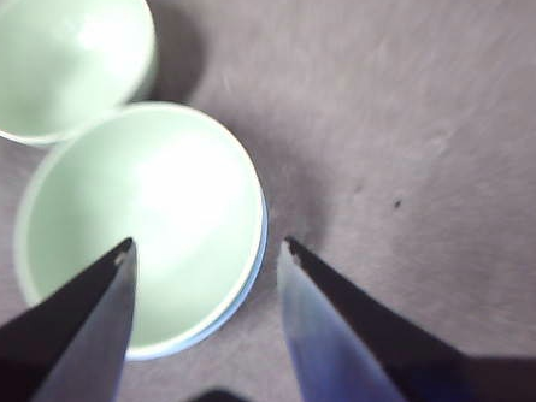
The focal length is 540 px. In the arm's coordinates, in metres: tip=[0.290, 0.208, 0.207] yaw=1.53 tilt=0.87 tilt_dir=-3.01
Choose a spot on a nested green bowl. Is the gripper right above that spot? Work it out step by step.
Nested green bowl: at (137, 220)
Going straight down, the gripper lands at: (275, 354)
Offset right in the image ≈ -0.084 m
Offset up in the image ≈ 0.081 m
Image right, in the arm's axes = (cos(yaw), sin(yaw)) = (cos(1.53), sin(1.53)) = (0.041, 0.999)
Image up, in the arm's axes = (-sin(yaw), cos(yaw)) = (-0.999, 0.041)
Move = offset right · image right + offset up · image up = -0.084 · (0.041, 0.999) + 0.081 · (-0.999, 0.041) = (-0.084, -0.081) m
Target = tip + move = (0.290, 0.208) + (-0.084, -0.081) = (0.206, 0.127) m
Distance to move = √((-0.084)² + (-0.081)²) = 0.117 m
Lined up (within 0.02 m)? 0.117 ≥ 0.02, so no
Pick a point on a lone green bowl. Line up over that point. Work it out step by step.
Lone green bowl: at (56, 49)
Going straight down, the gripper lands at: (275, 354)
Offset right in the image ≈ -0.153 m
Offset up in the image ≈ 0.215 m
Image right, in the arm's axes = (cos(yaw), sin(yaw)) = (cos(1.53), sin(1.53)) = (0.041, 0.999)
Image up, in the arm's axes = (-sin(yaw), cos(yaw)) = (-0.999, 0.041)
Move = offset right · image right + offset up · image up = -0.153 · (0.041, 0.999) + 0.215 · (-0.999, 0.041) = (-0.221, -0.144) m
Target = tip + move = (0.290, 0.208) + (-0.221, -0.144) = (0.069, 0.064) m
Distance to move = √((-0.221)² + (-0.144)²) = 0.264 m
Lined up already (within 0.02 m)? 0.264 ≥ 0.02, so no
